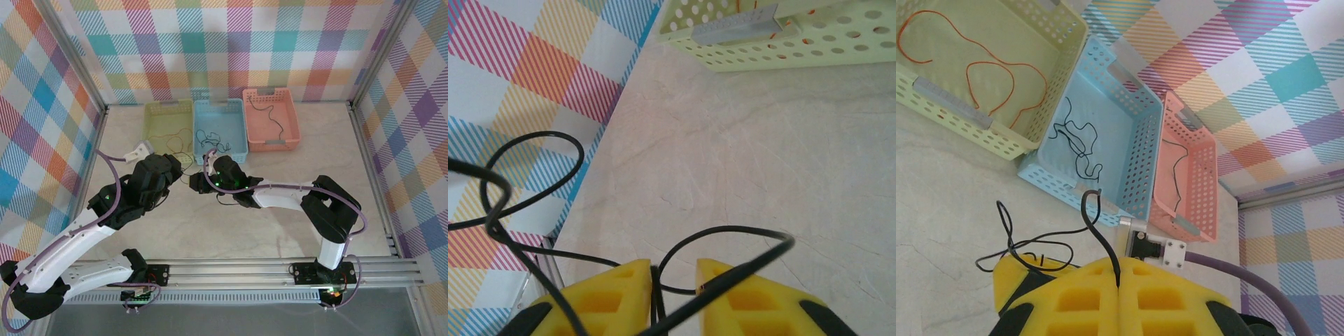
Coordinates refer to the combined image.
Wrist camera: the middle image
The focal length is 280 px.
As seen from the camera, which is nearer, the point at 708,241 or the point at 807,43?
the point at 807,43

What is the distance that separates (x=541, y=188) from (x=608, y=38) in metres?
0.315

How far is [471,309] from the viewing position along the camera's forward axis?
0.532 meters

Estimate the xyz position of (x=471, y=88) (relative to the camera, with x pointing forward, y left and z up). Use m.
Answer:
(0.427, 0.310, 0.126)

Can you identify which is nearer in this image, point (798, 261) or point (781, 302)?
point (781, 302)

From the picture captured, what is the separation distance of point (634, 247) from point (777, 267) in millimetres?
181

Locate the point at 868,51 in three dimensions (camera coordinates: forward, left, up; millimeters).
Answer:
(179, -131, 77)

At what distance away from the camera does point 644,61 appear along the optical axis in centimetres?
46.9

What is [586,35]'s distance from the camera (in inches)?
19.51

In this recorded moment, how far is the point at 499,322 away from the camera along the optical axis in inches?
22.49

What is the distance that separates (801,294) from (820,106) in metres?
0.186

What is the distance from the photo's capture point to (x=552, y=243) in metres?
0.561

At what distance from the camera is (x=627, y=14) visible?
0.524m

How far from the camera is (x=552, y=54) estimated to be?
18.71 inches

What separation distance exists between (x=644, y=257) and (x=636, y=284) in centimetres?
25.2

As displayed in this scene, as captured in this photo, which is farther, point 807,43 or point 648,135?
point 648,135

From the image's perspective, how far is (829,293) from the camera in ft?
0.562
